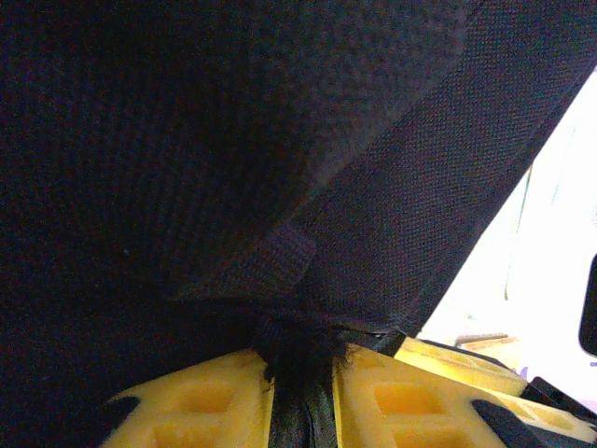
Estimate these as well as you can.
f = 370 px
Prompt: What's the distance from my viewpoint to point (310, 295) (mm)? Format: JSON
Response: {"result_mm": 90}

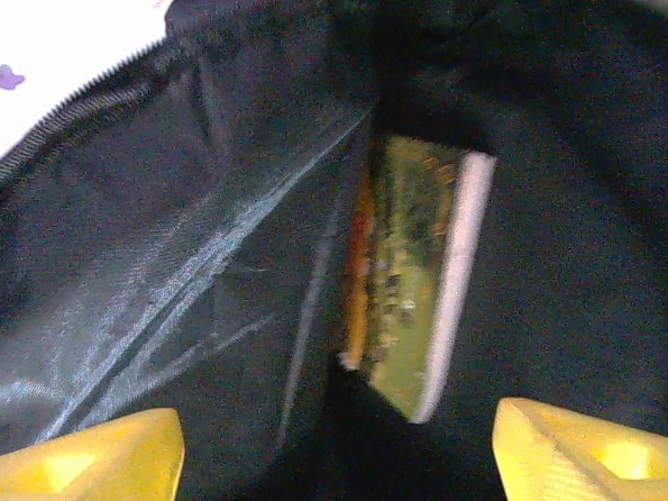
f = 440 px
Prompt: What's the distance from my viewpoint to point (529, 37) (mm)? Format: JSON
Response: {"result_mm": 189}

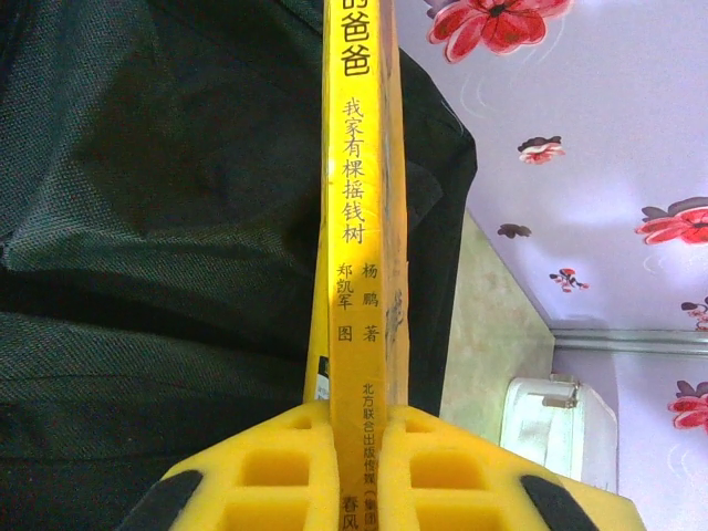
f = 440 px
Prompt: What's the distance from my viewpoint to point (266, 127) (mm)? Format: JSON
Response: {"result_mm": 202}

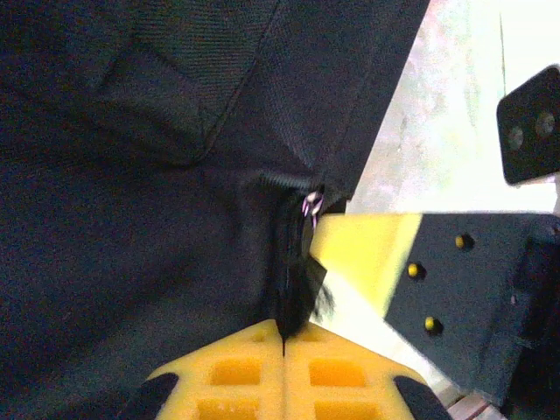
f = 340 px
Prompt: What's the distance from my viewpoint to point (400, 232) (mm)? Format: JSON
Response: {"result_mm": 109}

